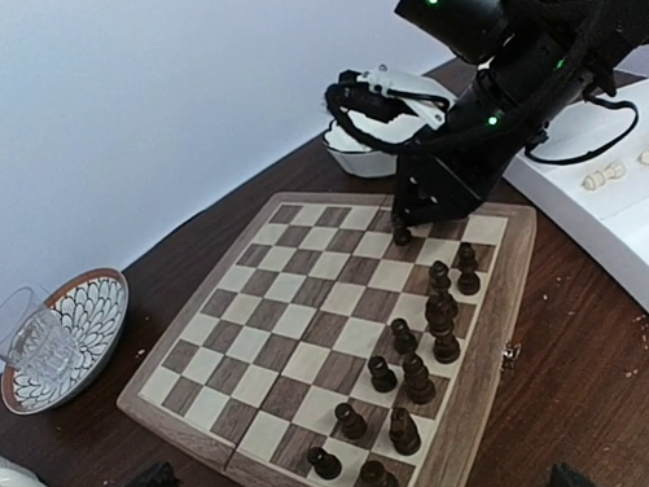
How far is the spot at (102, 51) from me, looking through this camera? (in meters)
0.461
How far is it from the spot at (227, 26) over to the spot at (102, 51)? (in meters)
0.169
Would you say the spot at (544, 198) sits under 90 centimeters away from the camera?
Yes.
